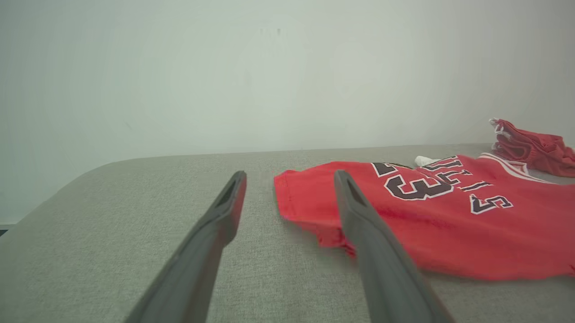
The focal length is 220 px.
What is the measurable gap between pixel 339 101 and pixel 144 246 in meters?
0.555

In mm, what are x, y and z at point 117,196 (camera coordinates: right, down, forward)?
(-262, 39, 330)

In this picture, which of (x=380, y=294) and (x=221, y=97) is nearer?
(x=380, y=294)

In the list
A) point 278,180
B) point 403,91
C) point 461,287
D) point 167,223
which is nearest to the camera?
point 461,287

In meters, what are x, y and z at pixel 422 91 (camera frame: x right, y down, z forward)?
(0.396, -0.233, 0.621)

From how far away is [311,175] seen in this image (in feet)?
1.039

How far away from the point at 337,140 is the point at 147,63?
0.537 m

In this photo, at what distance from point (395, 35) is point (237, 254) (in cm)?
63.5

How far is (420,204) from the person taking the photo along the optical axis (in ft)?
0.860

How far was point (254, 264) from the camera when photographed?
22.4 cm

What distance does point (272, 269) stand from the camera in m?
0.220

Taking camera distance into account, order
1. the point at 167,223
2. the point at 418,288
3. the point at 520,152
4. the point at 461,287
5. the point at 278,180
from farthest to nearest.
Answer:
1. the point at 520,152
2. the point at 278,180
3. the point at 167,223
4. the point at 461,287
5. the point at 418,288

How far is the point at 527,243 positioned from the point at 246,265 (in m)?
0.301

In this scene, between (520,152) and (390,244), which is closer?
(390,244)

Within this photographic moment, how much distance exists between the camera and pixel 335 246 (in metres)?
0.240

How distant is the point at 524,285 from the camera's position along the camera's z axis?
0.207m

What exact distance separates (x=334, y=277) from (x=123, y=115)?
2.095 feet

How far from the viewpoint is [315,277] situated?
0.213 meters

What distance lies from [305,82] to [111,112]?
51.2 centimetres

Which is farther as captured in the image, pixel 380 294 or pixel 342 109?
pixel 342 109

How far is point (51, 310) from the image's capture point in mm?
181

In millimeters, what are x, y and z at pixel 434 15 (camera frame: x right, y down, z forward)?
(379, -403, 533)

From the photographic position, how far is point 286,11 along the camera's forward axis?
497mm
